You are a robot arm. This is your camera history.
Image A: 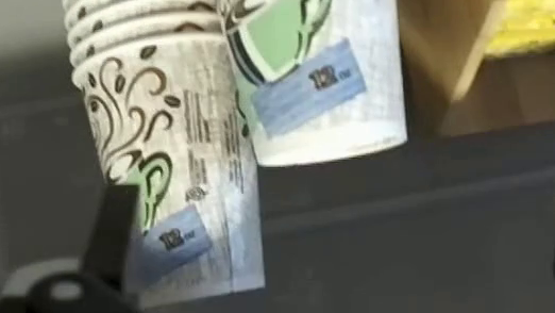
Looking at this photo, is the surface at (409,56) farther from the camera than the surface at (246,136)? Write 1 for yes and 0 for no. 1
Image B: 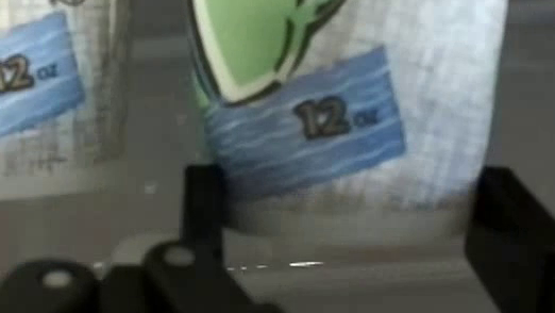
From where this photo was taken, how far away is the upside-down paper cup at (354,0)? I'd say 13.4 centimeters.
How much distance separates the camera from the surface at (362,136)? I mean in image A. It's roughly 29.5 centimeters from the lens.
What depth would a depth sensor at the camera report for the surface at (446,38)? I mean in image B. It's 14.0 centimeters away.
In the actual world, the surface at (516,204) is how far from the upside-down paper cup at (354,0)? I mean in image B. Somewhere around 5.0 centimeters.
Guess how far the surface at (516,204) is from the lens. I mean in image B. Its depth is about 15.0 centimeters.
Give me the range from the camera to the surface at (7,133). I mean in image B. It's about 15.4 centimeters away.
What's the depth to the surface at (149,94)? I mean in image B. I'd estimate 32.3 centimeters.
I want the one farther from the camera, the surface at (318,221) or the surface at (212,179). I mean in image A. The farther one is the surface at (318,221).
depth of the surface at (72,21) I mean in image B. Estimated at 15.8 centimeters.
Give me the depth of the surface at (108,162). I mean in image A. Depth: 31.6 centimeters.
